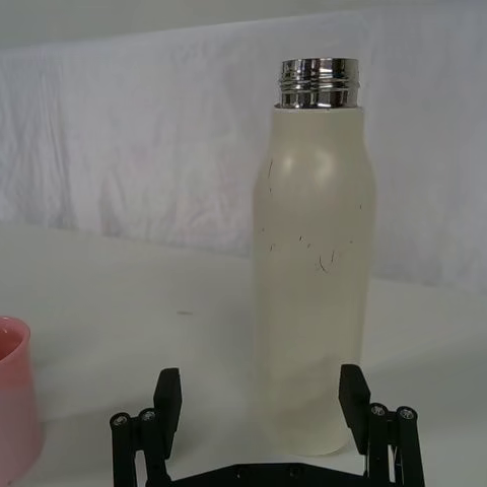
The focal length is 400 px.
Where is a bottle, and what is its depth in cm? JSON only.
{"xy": [315, 187], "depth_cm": 19.2}
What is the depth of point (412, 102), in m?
0.46
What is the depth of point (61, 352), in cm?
36.0
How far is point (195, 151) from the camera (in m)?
0.60
